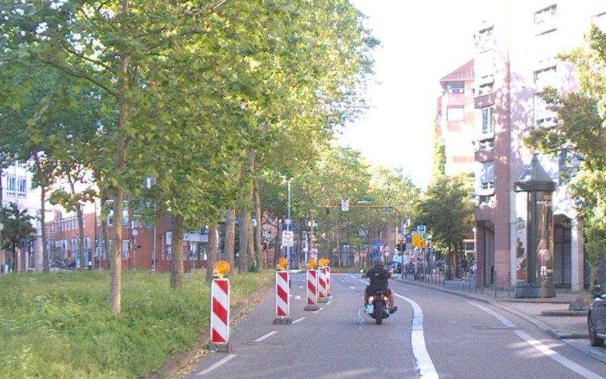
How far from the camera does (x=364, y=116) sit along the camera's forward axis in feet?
177

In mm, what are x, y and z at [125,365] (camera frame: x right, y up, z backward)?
(-1954, -1853, -12332)

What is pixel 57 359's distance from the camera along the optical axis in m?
11.8

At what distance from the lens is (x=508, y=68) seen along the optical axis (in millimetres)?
55594

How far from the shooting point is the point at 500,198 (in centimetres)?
5585

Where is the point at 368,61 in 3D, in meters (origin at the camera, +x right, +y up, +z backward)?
(2.91, 5.38, -49.73)

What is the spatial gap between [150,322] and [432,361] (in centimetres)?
444

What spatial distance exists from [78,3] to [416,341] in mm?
8366

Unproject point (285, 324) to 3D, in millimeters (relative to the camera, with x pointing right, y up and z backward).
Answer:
(-410, -3038, -26237)

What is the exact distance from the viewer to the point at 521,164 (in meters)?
54.2

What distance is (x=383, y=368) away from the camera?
617 inches

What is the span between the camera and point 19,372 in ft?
34.5

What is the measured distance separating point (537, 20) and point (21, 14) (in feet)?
128

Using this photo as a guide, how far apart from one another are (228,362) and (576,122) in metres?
18.6

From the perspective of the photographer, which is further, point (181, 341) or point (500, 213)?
point (500, 213)

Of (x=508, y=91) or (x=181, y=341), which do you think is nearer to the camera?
(x=181, y=341)

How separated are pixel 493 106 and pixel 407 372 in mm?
42981

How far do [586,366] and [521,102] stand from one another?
39109 mm

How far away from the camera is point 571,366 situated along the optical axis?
53.8 feet

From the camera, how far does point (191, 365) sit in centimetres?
1579
